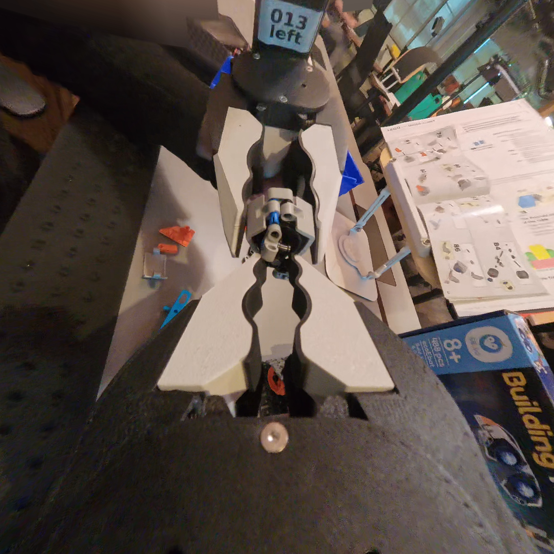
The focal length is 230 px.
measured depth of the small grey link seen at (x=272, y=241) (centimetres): 12.3
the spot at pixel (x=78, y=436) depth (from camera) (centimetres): 18.4
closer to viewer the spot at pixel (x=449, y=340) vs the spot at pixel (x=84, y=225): spot at pixel (x=84, y=225)
